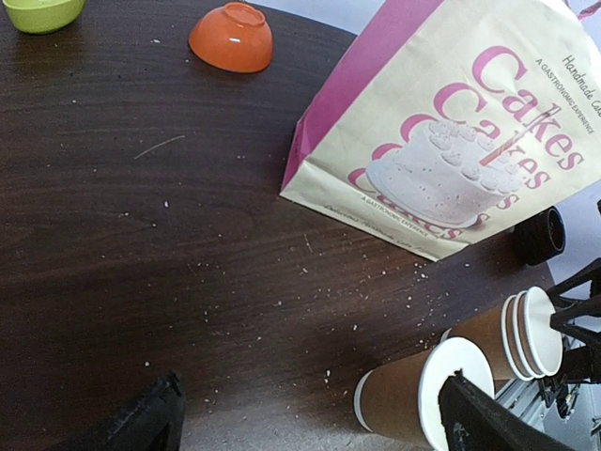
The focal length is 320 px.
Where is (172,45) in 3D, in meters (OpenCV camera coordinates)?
(-0.171, -0.235, 0.320)

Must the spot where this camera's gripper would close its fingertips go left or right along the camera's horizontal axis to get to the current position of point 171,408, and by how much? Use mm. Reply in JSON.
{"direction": "left", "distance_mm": 45}

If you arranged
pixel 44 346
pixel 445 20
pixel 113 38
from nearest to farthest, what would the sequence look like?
pixel 445 20
pixel 44 346
pixel 113 38

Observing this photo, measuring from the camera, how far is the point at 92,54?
260 millimetres

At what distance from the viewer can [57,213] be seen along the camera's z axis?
19.0cm

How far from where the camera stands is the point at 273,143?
326 millimetres

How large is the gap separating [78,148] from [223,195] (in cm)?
14.1

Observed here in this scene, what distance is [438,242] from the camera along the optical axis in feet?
1.023

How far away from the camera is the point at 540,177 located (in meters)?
0.206

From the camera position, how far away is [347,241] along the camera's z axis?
1.033ft

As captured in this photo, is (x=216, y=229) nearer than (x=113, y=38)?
Yes

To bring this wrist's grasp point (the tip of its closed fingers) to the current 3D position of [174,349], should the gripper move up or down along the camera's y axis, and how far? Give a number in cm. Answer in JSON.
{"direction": "down", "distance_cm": 2.8}

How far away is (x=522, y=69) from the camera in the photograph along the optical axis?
13.5cm

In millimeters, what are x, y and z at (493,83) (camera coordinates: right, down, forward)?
(108, -89, 150)

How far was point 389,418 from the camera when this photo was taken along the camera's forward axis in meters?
0.195

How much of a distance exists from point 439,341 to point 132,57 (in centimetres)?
47.3

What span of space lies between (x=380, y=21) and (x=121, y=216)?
0.252 m

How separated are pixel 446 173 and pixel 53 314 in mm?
305

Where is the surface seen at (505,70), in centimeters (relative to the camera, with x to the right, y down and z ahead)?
(11.2, -9.4, 14.0)

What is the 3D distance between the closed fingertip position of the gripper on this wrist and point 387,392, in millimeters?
139

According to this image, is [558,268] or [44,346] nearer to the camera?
[44,346]

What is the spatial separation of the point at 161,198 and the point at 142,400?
200mm

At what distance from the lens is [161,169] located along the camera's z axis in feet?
0.821

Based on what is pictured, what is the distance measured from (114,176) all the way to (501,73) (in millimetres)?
289

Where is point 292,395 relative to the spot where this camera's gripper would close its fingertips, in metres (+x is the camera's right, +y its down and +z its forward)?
(-0.014, 0.072, 0.130)

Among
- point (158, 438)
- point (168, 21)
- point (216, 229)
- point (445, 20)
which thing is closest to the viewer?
point (158, 438)

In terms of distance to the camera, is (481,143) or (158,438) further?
(481,143)
